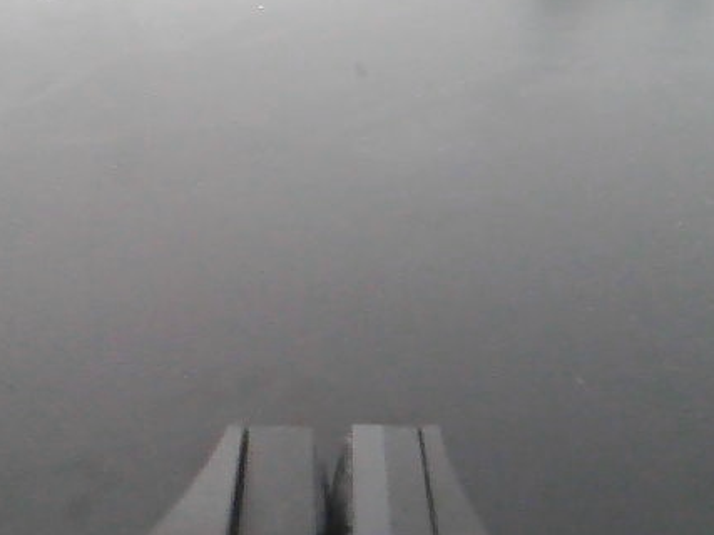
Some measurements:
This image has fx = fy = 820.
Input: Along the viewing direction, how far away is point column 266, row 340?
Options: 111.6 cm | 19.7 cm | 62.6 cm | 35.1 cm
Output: 35.1 cm
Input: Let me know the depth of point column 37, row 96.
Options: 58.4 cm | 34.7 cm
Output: 58.4 cm
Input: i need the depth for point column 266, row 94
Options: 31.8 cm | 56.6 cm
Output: 56.6 cm
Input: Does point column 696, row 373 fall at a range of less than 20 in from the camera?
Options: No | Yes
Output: Yes
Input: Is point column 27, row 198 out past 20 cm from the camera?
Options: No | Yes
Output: Yes
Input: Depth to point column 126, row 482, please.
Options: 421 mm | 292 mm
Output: 292 mm
